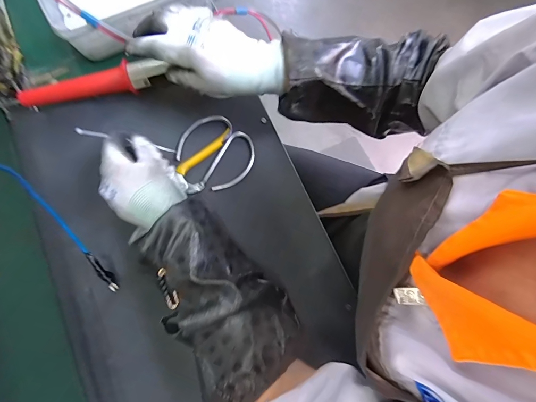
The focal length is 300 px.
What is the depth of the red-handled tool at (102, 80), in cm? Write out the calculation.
Opposite edges: (22, 90), (166, 71)
Actual size across the line of sight ≈ 19.6 cm
Size in pixels = √((166 - 22)² + (90 - 71)²) = 145 px
Distance from the camera = focal length · actual size / size in pixels = 300 · 19.6 / 145 = 40.6 cm
